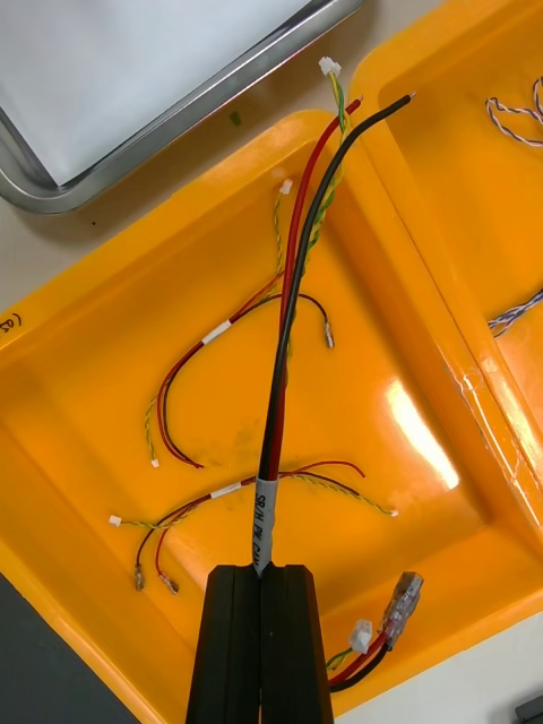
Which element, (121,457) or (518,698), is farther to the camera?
(518,698)

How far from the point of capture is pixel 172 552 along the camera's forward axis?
344mm

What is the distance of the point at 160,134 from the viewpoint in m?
0.247

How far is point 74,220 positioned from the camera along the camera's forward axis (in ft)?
0.938

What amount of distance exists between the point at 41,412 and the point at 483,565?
340mm

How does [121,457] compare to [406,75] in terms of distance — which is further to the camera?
[121,457]

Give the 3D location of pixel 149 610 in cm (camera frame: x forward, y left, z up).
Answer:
(34.8, 8.8, -19.6)

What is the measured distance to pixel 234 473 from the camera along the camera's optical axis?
0.330 metres

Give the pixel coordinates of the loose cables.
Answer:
(216, 335)

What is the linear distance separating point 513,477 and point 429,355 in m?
0.090

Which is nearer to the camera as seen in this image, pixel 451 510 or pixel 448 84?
pixel 448 84

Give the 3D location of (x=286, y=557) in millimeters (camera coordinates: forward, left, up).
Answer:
(349, -20, -153)

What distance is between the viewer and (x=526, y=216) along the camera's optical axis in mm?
295

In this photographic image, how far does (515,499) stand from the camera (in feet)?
0.899

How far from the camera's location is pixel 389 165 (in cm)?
22.3

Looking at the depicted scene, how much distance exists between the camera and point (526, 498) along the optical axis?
0.890 feet

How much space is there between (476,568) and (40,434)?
1.094 feet

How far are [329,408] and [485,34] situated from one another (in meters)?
0.242
